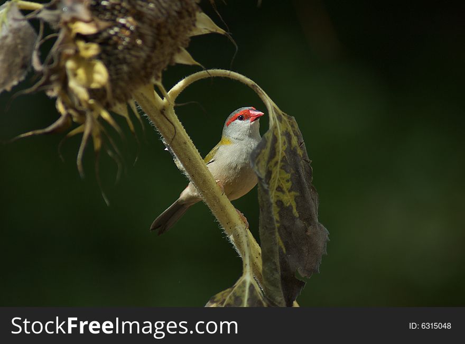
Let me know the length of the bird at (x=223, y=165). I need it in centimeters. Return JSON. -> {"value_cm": 10.3}
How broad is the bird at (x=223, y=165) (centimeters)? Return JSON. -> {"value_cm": 3.6}
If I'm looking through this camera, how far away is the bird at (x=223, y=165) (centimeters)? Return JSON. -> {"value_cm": 58.8}
